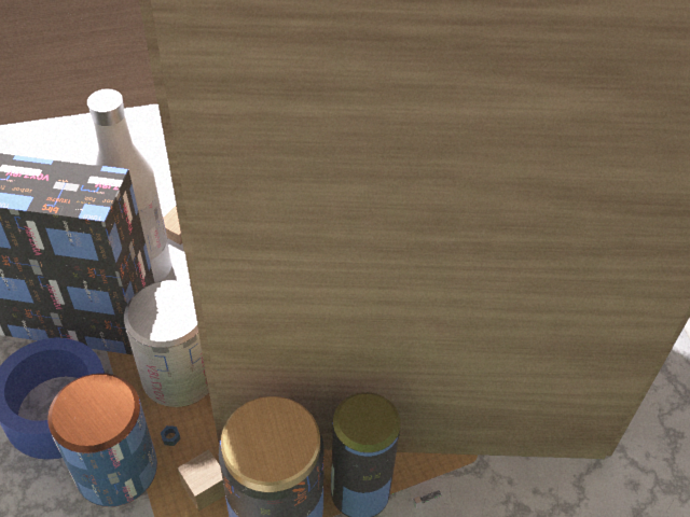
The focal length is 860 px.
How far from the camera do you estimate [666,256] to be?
0.583 metres

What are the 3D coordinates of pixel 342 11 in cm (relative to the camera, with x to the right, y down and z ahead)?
(-0.1, -12.6, 44.0)

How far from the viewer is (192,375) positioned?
0.792 meters

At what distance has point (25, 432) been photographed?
755 mm

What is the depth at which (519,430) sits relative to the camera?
0.768 meters

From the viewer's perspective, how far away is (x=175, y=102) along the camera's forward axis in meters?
0.488

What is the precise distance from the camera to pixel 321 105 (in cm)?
48.8

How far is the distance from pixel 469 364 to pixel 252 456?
0.184m

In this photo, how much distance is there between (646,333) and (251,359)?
303mm

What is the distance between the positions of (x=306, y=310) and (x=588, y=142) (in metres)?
0.240

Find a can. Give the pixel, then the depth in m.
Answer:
(167, 344), 0.746 m

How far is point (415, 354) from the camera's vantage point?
680 mm

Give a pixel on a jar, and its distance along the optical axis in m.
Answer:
[272,460], 0.650 m

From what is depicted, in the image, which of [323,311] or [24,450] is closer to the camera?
[323,311]

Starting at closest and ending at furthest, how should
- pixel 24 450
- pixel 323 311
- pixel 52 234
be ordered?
pixel 323 311 < pixel 52 234 < pixel 24 450

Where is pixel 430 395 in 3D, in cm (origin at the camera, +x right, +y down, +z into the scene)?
(7.2, 11.5, 72.7)

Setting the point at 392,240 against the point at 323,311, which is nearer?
the point at 392,240

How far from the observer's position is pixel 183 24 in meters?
0.448

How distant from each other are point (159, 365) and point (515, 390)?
1.022ft

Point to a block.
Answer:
[203,479]
